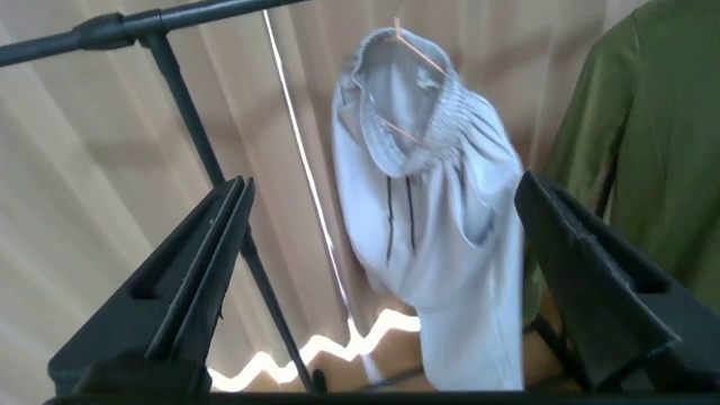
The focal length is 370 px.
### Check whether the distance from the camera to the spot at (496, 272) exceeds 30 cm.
Yep.

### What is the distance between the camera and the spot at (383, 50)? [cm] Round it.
40 cm.

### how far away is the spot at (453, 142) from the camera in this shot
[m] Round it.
0.37 m.

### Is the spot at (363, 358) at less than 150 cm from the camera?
Yep.

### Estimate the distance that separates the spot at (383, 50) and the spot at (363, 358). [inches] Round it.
42 in.

